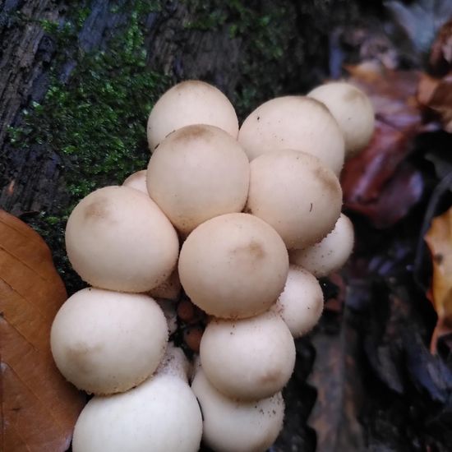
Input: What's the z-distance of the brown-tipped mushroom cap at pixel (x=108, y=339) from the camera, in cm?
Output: 18.5 centimetres
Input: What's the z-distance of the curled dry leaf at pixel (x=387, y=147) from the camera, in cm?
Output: 28.2 centimetres
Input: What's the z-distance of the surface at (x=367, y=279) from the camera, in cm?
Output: 27.8 centimetres
